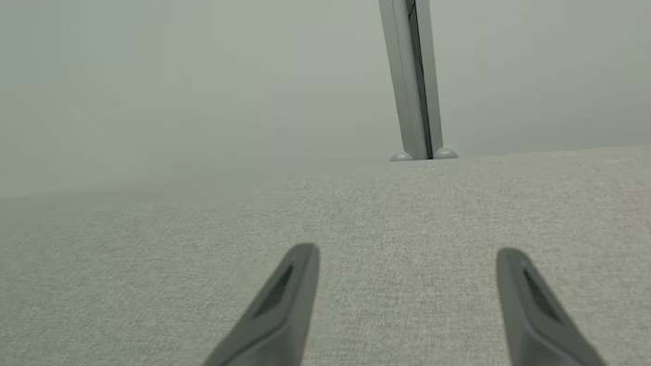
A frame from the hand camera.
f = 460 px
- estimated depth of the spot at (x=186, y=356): 24.6 cm
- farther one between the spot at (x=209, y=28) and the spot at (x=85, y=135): the spot at (x=85, y=135)
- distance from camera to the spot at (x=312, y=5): 66.0 cm
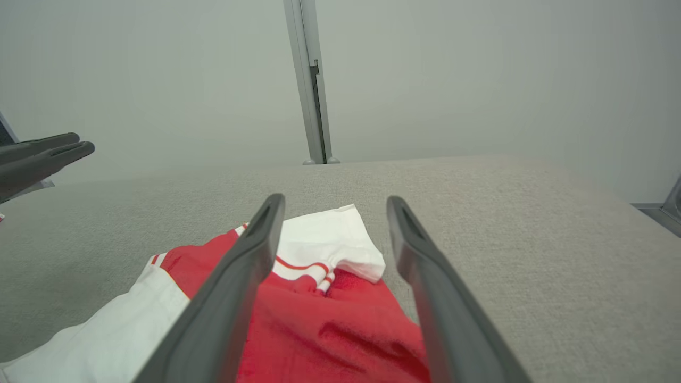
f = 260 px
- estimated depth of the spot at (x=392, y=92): 63.5 cm
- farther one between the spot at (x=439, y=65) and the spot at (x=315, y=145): the spot at (x=315, y=145)
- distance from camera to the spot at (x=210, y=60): 62.9 cm
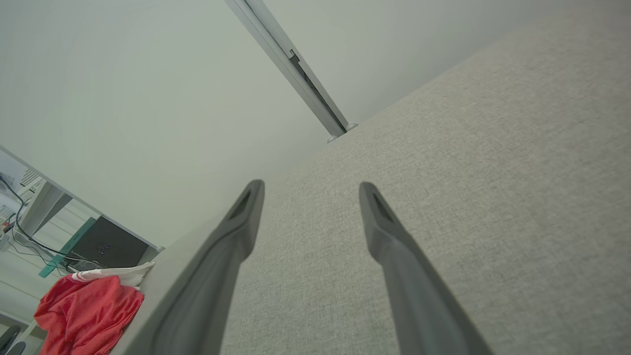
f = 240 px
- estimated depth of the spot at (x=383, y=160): 28.0 cm
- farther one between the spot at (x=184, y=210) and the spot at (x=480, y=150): the spot at (x=184, y=210)
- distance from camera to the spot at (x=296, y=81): 64.0 cm
